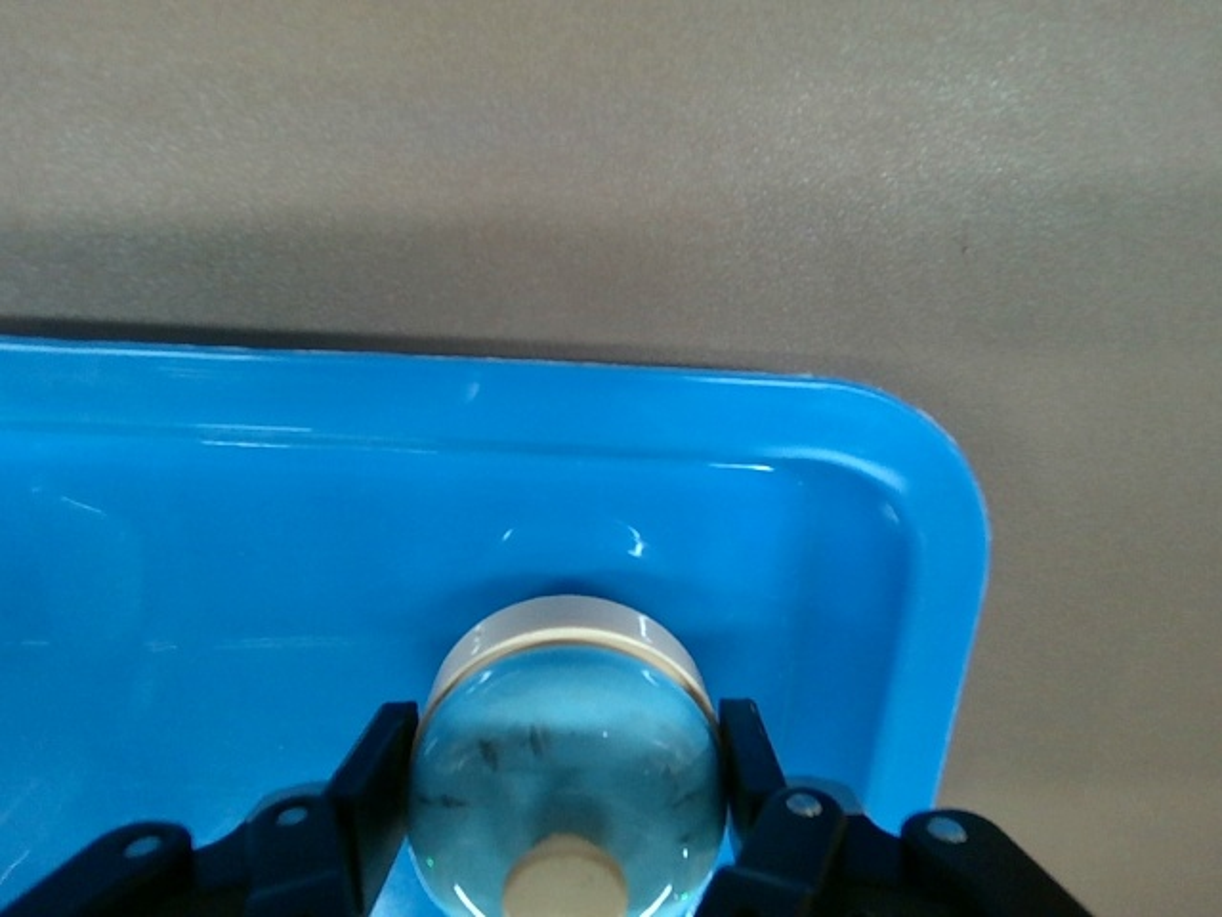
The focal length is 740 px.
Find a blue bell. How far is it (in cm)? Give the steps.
Pixel: (568, 755)
Edge pixels: (413, 756), (718, 756)
Apparent size = 718 - 413 = 305 px
Actual size ≈ 5.4 cm
Depth = focal length · actual size / apparent size = 740 · 5.4 / 305 = 13.1 cm
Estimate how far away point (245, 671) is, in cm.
17.0
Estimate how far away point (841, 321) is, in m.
0.151
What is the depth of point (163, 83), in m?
0.134
